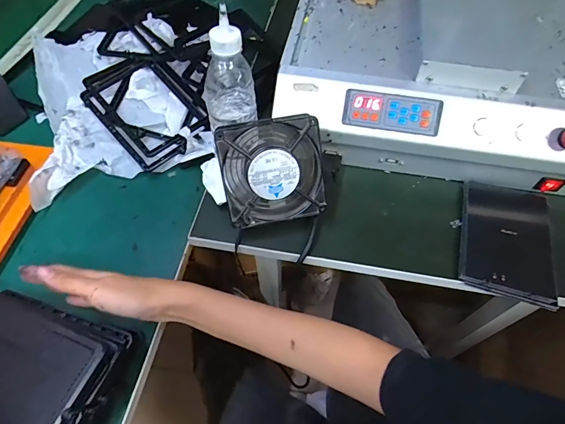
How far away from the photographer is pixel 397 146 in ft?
1.506

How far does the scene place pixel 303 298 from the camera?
1.212 metres

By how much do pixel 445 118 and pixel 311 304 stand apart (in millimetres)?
887

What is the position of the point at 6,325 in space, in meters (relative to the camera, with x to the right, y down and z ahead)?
(-0.259, 0.107, 0.360)

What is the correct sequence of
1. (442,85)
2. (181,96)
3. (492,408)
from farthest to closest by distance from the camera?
(181,96), (442,85), (492,408)

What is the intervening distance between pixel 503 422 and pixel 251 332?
21.9 centimetres

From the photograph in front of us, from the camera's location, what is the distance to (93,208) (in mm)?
504

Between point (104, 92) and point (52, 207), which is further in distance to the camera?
point (104, 92)

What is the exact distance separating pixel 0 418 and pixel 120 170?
1.029 ft

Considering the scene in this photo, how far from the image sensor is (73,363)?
335 millimetres

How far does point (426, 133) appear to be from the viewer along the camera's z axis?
1.431 feet

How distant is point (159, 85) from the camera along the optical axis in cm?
58.8

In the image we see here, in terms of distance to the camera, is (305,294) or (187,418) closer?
(187,418)

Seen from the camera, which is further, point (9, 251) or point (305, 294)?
point (305, 294)

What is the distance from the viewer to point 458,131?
0.435m

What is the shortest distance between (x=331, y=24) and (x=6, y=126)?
50.4 cm

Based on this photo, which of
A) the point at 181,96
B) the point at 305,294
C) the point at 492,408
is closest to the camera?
the point at 492,408

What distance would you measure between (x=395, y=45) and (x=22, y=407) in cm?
56.2

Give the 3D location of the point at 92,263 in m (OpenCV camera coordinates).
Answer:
(-0.229, 0.062, 0.459)

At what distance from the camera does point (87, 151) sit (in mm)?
535

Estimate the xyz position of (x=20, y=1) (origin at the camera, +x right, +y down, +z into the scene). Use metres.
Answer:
(-0.778, -0.630, 1.125)

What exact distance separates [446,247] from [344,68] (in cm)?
26.1

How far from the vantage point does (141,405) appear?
3.206 feet
